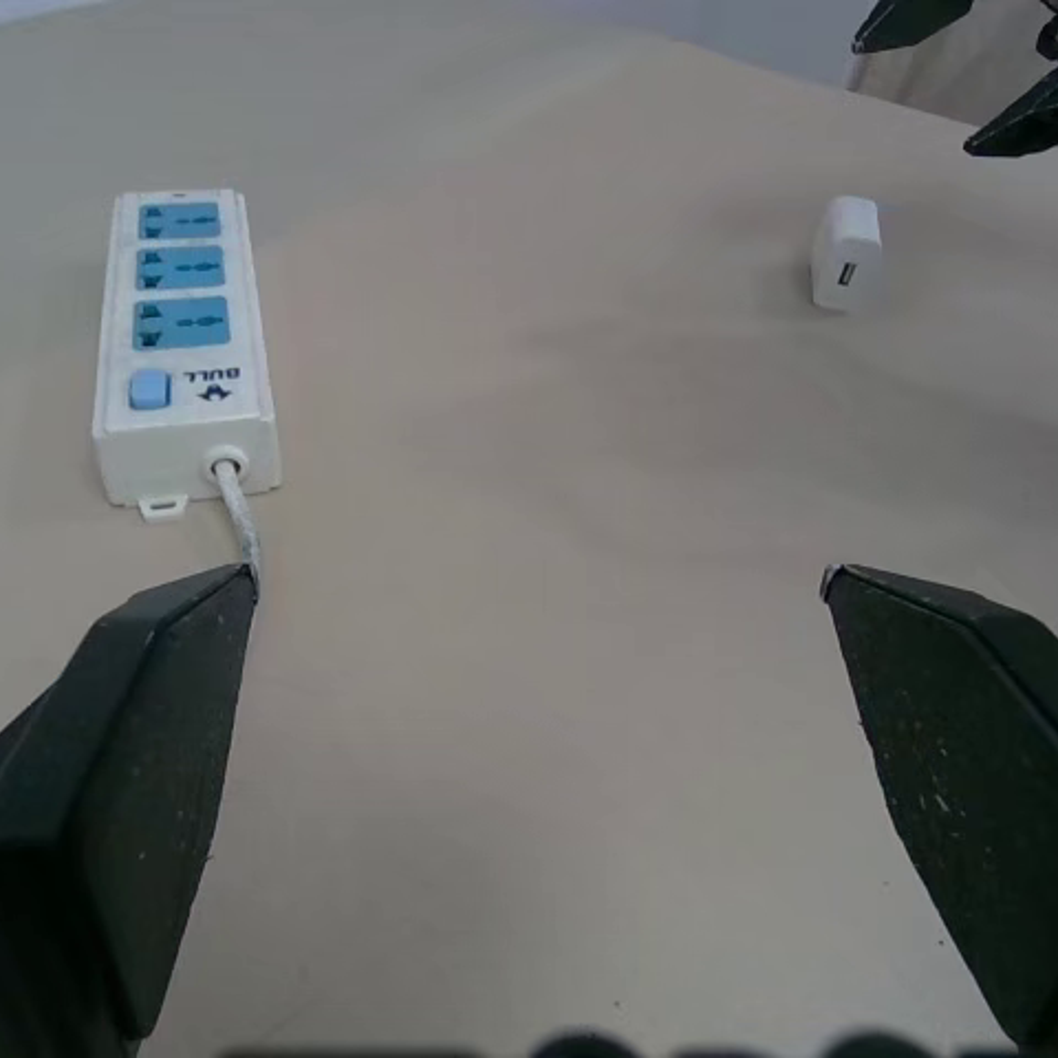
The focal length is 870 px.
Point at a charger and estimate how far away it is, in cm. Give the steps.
Location: (847, 252)
Opposite edges: (846, 197), (846, 311)
Apparent span = 311 - 197 = 114 px
True span ≈ 5.4 cm
Depth = focal length × true span / apparent span = 870 × 5.4 / 114 = 41.2 cm
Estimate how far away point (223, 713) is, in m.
0.091
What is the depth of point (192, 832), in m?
0.079
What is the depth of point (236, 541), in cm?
27.5
